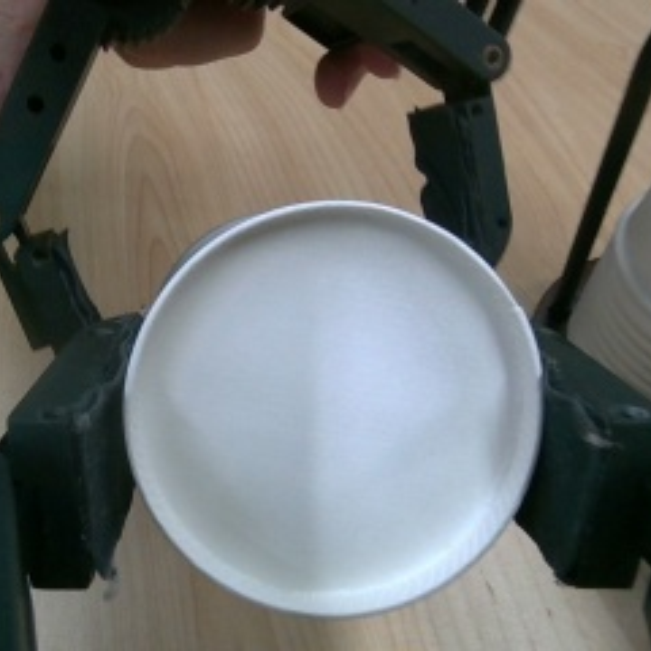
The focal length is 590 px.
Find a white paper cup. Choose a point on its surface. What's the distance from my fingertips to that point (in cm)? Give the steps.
Where the fingertips would meet: pixel (308, 359), depth ≈ 11.2 cm
White paper cup: pixel (332, 400), depth ≈ 8.2 cm
Forward = object depth - fingertip depth = 8.2 - 11.2 = -3.0 cm
Right of the fingertips ≈ 0.1 cm
Down from the fingertips ≈ 0.4 cm
Straight-line distance = sqrt(forward^2 + right^2 + down^2) = sqrt((-3.0)^2 + 0.1^2 + 0.4^2) = 3.0 cm
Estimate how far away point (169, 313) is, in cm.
8.1
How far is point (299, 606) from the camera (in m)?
0.080
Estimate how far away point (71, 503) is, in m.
0.071
